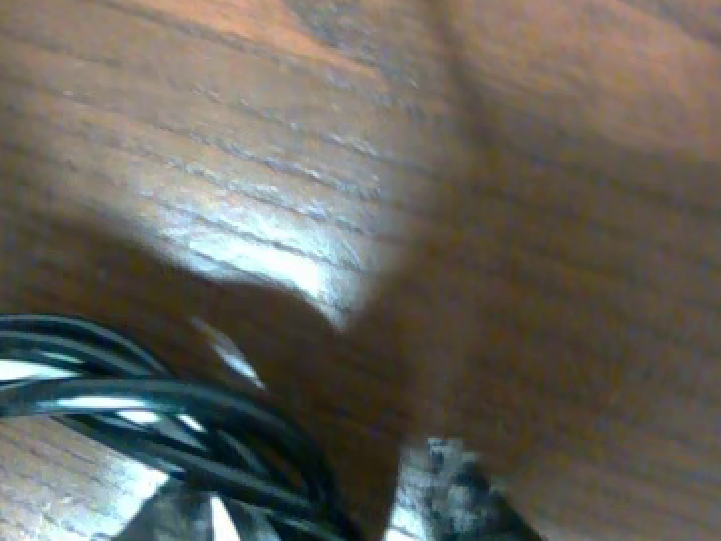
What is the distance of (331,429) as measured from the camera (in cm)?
9.8

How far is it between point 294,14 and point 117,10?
2.7 centimetres

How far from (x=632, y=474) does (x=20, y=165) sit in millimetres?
103

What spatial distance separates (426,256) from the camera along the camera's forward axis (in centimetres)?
9.1

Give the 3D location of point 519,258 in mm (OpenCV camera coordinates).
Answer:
(21, -2, 89)

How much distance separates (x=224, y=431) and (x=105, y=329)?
0.085 feet

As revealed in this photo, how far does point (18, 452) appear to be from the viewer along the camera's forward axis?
107mm

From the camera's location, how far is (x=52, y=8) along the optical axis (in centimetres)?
9.3

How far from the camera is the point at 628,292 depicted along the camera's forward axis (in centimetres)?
8.8

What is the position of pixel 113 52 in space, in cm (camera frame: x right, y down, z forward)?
(-3.6, -3.2, 9.3)

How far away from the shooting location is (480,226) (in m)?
0.089

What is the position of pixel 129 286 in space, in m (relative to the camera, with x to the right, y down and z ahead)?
(-0.036, 0.002, 0.099)

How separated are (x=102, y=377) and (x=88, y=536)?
0.112ft

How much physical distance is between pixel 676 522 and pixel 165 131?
92mm

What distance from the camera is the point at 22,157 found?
98mm

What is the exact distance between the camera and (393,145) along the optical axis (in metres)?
0.089

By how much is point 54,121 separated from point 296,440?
0.061 meters

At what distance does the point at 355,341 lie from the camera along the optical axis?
95 millimetres
